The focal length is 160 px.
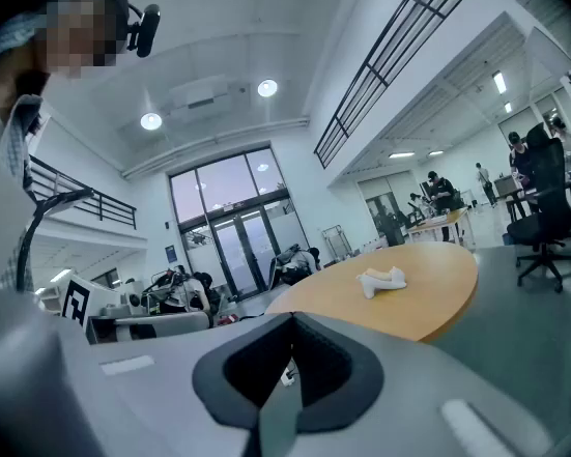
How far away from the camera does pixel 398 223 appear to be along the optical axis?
3938 millimetres

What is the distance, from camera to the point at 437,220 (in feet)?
6.576

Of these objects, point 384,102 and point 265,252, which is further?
point 265,252

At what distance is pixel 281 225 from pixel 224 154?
2541mm

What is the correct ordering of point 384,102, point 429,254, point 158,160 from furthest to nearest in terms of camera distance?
point 158,160
point 384,102
point 429,254

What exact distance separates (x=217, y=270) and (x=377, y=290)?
12.818 ft

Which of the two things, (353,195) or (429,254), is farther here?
(353,195)

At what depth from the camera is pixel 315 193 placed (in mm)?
4196

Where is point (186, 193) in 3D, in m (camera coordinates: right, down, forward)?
(-2.687, -0.969, 3.847)

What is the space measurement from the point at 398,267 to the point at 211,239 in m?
4.003

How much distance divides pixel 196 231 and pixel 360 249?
14.224ft

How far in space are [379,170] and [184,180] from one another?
5877mm

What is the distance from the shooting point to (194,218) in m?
3.784

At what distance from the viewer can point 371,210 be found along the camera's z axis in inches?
167.62

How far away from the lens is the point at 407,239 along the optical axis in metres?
3.784

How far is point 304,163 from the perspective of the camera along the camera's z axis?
4.317 metres

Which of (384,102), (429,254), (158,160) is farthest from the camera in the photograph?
(158,160)

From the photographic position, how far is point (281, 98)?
3427mm

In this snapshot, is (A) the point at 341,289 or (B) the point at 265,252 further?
(B) the point at 265,252

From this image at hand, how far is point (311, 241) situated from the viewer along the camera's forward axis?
3.923 meters

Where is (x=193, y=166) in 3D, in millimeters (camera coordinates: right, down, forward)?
(-2561, -1736, 3906)

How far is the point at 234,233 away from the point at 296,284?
10.653ft

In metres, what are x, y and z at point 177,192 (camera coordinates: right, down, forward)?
(-2.936, -1.009, 3.809)
